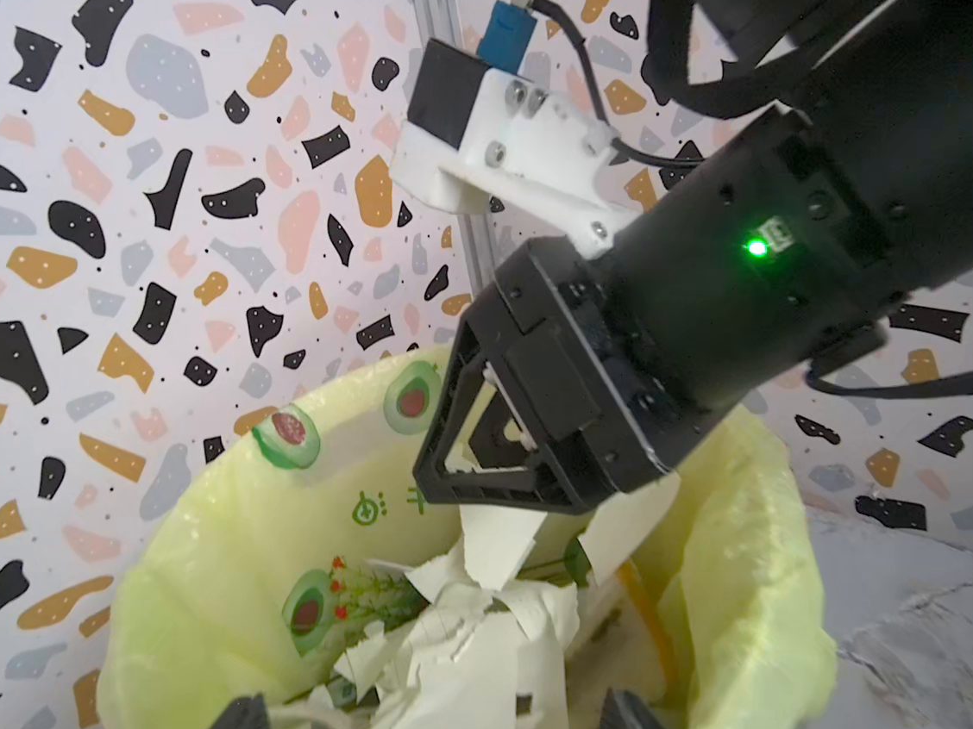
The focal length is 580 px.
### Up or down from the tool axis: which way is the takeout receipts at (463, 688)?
Shift down.

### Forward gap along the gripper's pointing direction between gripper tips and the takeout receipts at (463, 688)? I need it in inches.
3.8 inches more.

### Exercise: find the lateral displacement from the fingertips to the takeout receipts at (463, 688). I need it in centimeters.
Close to 1.1 centimeters right.

